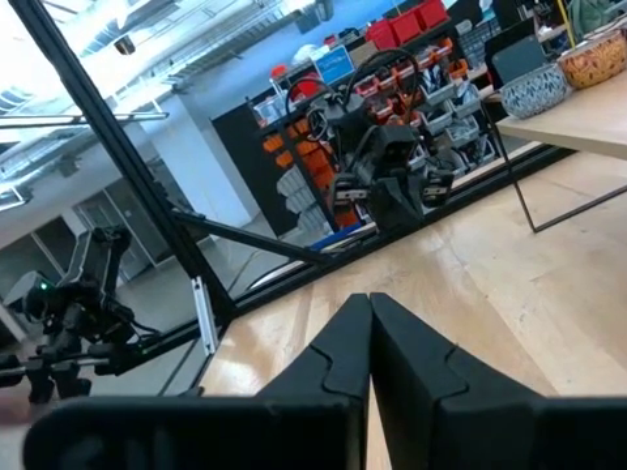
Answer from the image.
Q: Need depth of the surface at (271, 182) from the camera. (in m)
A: 5.01m
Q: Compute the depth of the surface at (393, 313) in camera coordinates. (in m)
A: 0.09m
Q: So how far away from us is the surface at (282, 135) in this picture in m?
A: 2.81m
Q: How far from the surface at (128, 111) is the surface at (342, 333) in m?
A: 5.71m
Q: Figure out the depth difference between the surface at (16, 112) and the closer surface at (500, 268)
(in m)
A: 3.86m
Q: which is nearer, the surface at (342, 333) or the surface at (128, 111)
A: the surface at (342, 333)
